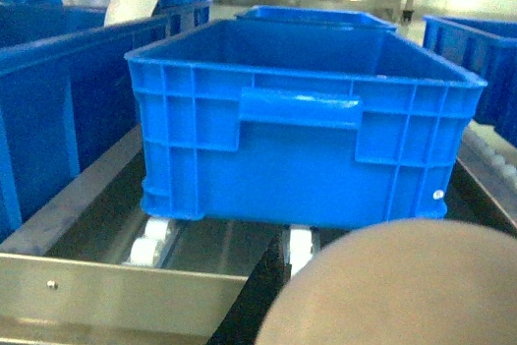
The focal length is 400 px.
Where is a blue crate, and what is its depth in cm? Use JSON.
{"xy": [281, 123], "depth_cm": 32.6}
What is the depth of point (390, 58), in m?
0.691
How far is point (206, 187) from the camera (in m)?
0.391
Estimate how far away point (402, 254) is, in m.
0.084
